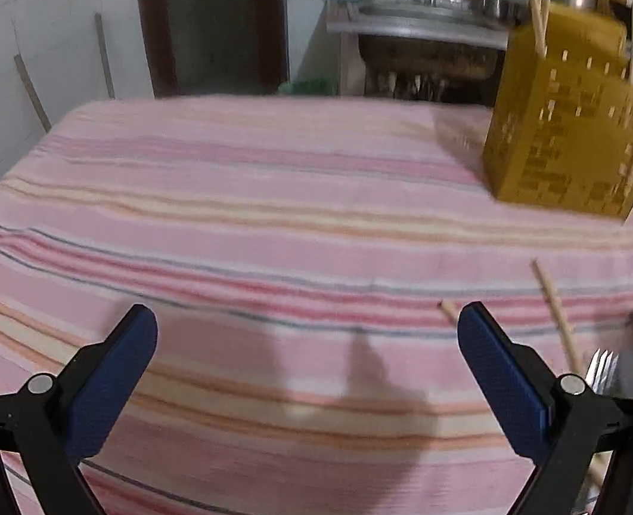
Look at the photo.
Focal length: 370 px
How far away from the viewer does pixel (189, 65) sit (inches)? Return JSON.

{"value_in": 56.1}

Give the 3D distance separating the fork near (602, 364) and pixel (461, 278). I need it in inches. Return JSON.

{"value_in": 4.4}

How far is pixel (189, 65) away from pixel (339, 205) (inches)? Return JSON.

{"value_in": 60.4}

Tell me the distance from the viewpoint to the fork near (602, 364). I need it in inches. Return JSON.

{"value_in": 6.6}

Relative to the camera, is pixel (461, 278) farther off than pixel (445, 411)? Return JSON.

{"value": true}

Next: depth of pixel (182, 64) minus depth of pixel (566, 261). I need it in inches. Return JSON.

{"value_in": 47.0}

